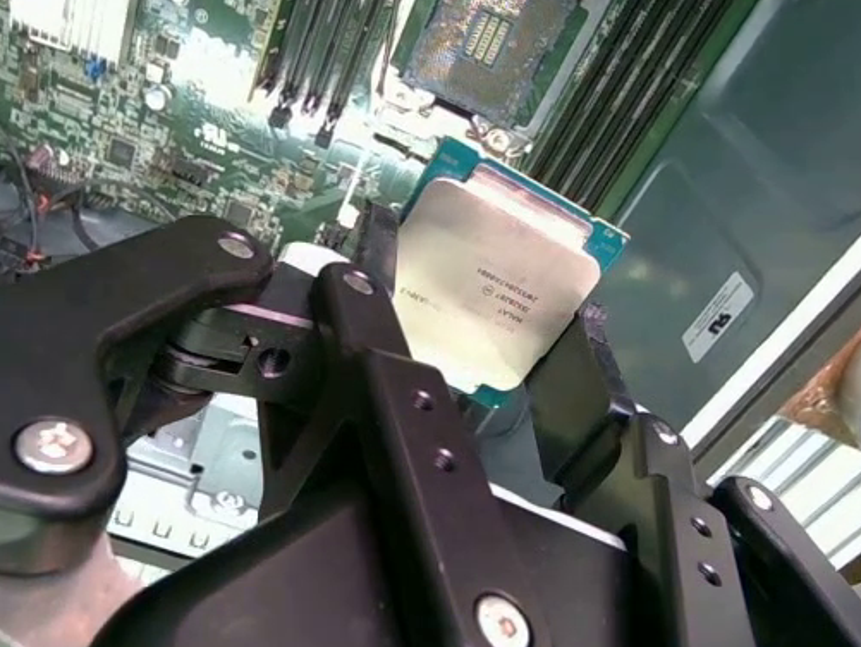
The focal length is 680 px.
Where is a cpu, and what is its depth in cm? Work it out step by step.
Pixel: (506, 271)
Endpoints: (399, 228), (566, 325)
Size in pixels = √((566 − 399)² + (325 − 228)²) = 193 px
True size ≈ 4.1 cm
Depth = focal length × true size ÷ size in pixels = 680 × 4.1 ÷ 193 = 14.4 cm
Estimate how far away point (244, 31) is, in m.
0.28
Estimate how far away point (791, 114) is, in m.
0.23
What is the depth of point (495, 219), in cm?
13.8
